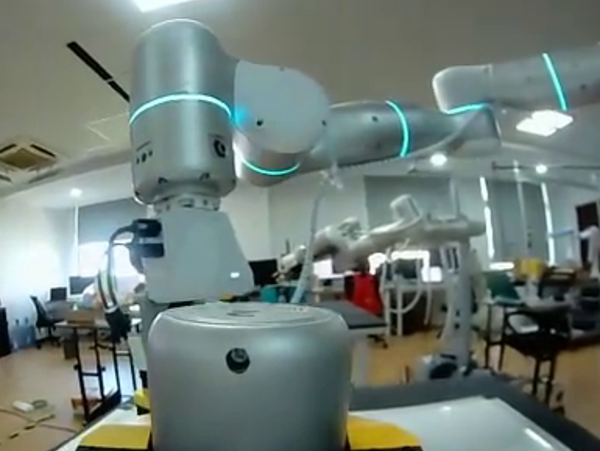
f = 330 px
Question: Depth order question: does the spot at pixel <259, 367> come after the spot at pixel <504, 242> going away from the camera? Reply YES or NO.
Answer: NO

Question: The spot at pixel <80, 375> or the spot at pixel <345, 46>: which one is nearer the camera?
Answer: spot at pixel <80, 375>

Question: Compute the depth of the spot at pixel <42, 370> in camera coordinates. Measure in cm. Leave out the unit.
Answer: 259

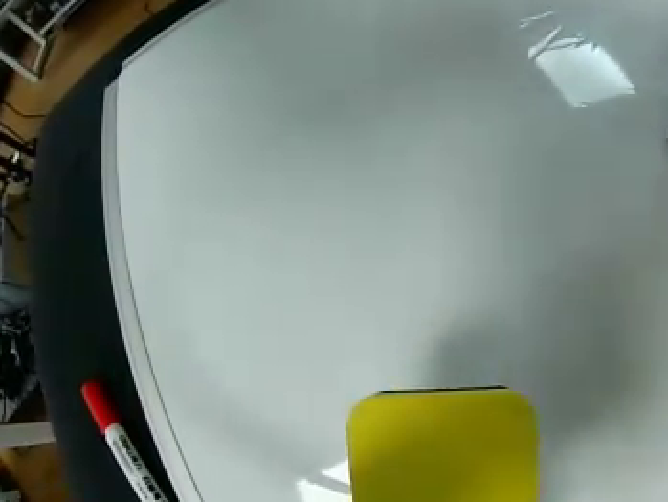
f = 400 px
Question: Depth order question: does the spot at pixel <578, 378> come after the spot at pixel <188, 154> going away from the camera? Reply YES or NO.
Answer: NO

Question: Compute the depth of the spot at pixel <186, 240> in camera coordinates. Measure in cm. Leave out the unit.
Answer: 23

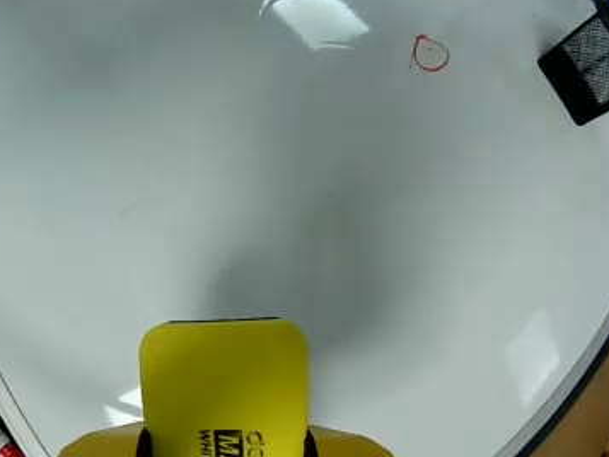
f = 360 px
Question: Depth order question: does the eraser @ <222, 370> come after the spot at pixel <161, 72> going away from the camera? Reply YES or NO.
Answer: NO

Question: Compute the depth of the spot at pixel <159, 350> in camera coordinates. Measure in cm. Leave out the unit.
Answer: 9

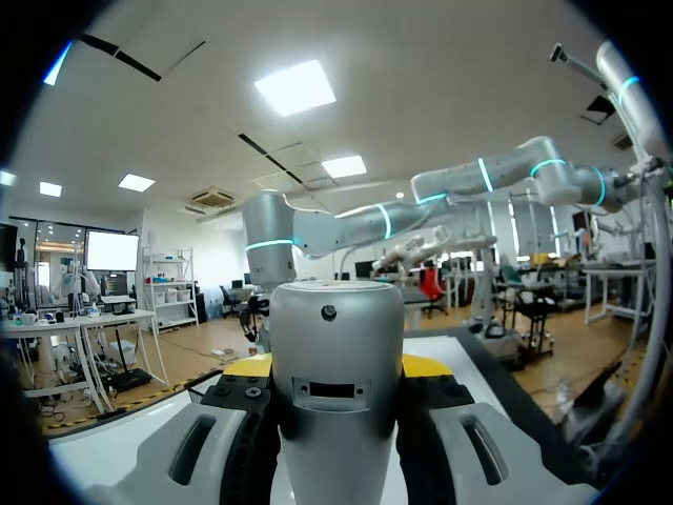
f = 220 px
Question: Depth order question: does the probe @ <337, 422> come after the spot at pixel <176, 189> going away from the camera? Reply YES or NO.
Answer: NO

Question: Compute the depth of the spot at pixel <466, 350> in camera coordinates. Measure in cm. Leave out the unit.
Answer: 50

